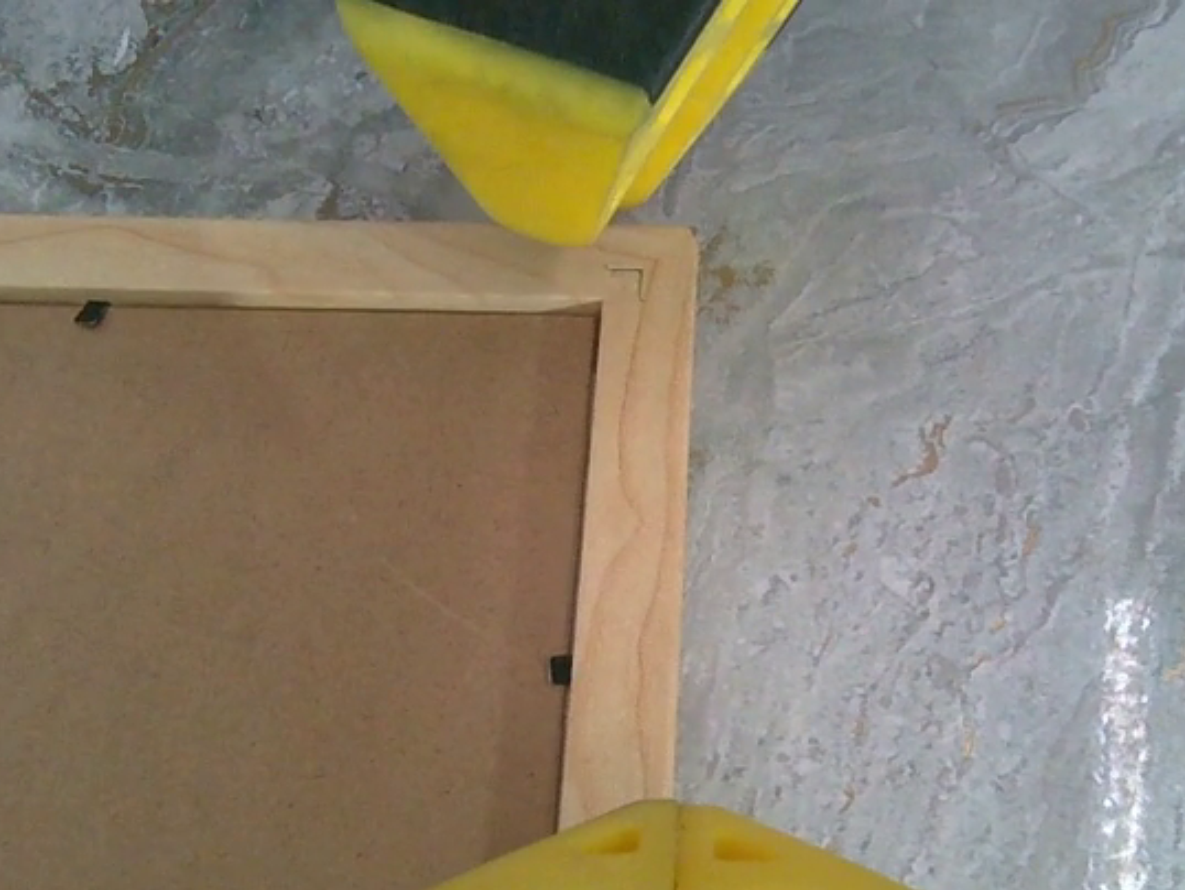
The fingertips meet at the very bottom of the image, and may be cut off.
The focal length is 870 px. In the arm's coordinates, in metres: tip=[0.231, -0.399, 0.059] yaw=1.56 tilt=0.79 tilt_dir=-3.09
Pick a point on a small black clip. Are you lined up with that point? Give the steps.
Small black clip: pixel (95, 309)
Spot straight below the gripper: (691, 851)
Gap right in the image: about -0.102 m
Gap up in the image: about 0.088 m
Image right, in the arm's axes = (cos(yaw), sin(yaw)) = (cos(1.56), sin(1.56)) = (0.011, 1.000)
Image up, in the arm's axes = (-sin(yaw), cos(yaw)) = (-1.000, 0.011)
Move = gap right * image right + gap up * image up = -0.102 * (0.011, 1.000) + 0.088 * (-1.000, 0.011) = (-0.089, -0.101) m
New position = tip + move = (0.231, -0.399) + (-0.089, -0.101) = (0.142, -0.500) m
Distance to move = sqrt((-0.089)^2 + (-0.101)^2) = 0.135 m
Lined up (within 0.02 m)? 0.135 >= 0.02, so no
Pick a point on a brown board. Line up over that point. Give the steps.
Brown board: pixel (263, 549)
Spot straight below the gripper: (691, 851)
Gap right in the image: about -0.066 m
Gap up in the image: about 0.044 m
Image right, in the arm's axes = (cos(yaw), sin(yaw)) = (cos(1.56), sin(1.56)) = (0.011, 1.000)
Image up, in the arm's axes = (-sin(yaw), cos(yaw)) = (-1.000, 0.011)
Move = gap right * image right + gap up * image up = -0.066 * (0.011, 1.000) + 0.044 * (-1.000, 0.011) = (-0.045, -0.066) m
New position = tip + move = (0.231, -0.399) + (-0.045, -0.066) = (0.186, -0.465) m
Distance to move = sqrt((-0.045)^2 + (-0.066)^2) = 0.080 m
Lined up already (within 0.02 m)? 0.080 >= 0.02, so no
